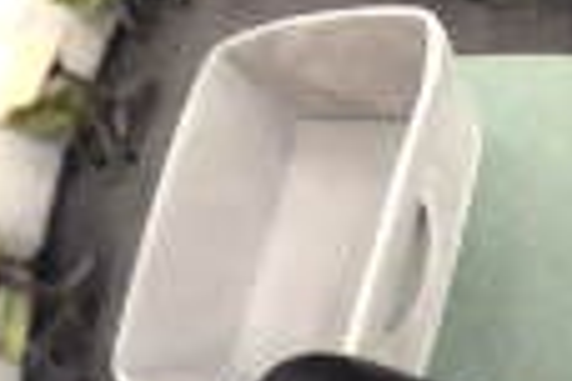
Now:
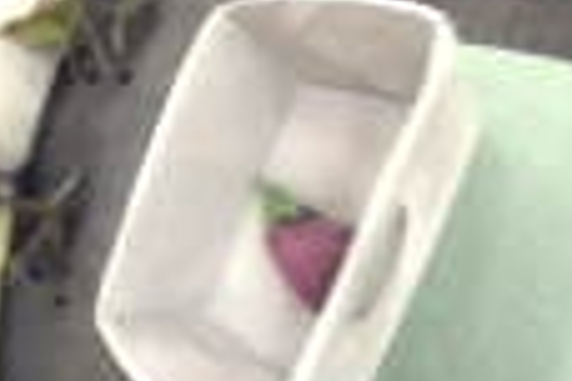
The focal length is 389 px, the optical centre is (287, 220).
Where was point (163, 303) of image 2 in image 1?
[183, 351]
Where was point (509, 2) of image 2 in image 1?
[489, 33]
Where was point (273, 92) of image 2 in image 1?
[275, 132]
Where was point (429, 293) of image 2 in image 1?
[462, 304]
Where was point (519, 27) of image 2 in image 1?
[504, 52]
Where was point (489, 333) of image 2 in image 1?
[533, 335]
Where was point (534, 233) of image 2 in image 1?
[559, 222]
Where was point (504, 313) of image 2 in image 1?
[545, 311]
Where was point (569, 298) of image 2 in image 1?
out of view
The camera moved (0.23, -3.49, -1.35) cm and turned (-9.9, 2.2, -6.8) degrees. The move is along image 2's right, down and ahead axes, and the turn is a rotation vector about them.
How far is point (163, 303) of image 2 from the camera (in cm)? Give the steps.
In image 1: (183, 351)
Lens distortion: too large to triangulate
Depth ≈ 43.6 cm
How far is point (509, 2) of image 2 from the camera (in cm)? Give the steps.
In image 1: (489, 33)
Lens distortion: too large to triangulate
Depth ≈ 105.9 cm
